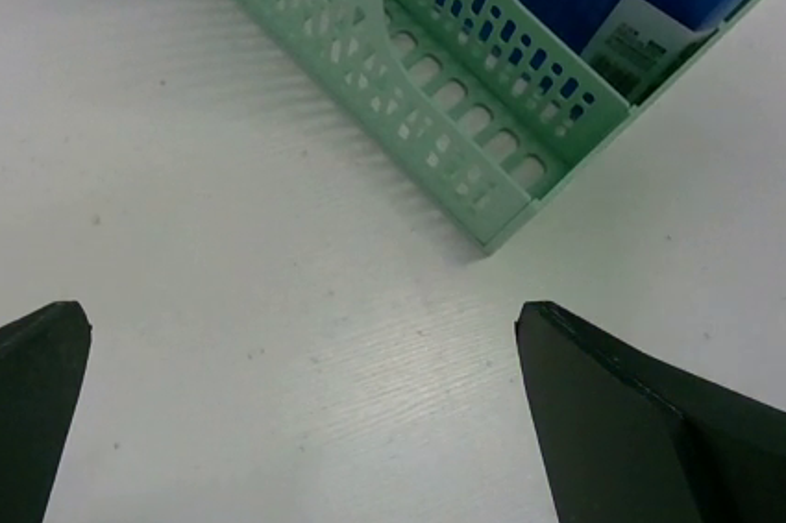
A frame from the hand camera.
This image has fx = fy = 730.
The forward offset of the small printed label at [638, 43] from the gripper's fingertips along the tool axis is 26 centimeters.
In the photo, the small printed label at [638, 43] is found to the right of the gripper.
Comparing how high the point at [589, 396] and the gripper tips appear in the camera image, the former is lower.
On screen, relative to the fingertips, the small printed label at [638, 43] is higher.
